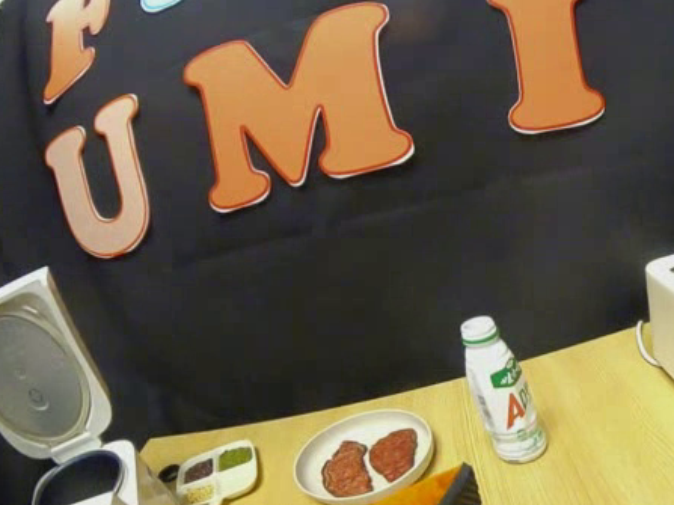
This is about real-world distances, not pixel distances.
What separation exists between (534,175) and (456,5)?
345mm

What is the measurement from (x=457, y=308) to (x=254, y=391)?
1.462 ft

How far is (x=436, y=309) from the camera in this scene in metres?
0.775

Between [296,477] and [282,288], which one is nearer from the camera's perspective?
[296,477]

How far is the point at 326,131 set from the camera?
2.441 ft

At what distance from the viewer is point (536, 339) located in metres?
0.750

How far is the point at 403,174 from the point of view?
0.737 meters

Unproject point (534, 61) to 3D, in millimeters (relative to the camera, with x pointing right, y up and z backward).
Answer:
(279, 346, -658)

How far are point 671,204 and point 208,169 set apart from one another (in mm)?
801

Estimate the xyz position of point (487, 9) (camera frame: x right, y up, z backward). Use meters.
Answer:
(0.194, 0.440, -0.659)

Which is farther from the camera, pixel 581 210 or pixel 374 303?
pixel 374 303

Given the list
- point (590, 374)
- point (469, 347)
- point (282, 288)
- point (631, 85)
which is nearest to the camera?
point (469, 347)

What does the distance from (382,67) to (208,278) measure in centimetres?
49.6

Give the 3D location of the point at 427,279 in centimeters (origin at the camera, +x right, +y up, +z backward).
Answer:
(14.6, -4.9, -76.6)

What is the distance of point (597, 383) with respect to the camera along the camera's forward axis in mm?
518

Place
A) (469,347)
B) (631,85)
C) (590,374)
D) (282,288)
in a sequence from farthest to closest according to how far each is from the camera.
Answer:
(282,288)
(631,85)
(590,374)
(469,347)

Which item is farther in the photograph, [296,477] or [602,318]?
[602,318]

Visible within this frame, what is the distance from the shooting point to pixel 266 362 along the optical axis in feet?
2.894

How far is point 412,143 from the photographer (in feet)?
2.366

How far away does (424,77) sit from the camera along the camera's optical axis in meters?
0.697

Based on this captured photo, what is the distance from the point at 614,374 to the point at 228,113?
2.437 feet

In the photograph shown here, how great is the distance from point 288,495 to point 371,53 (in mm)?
709

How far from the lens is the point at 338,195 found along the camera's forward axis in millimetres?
770
